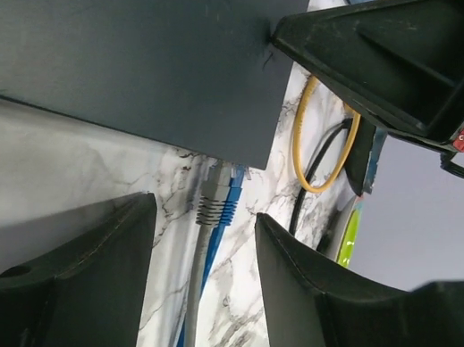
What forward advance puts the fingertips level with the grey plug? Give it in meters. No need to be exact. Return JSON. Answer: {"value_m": 0.02}
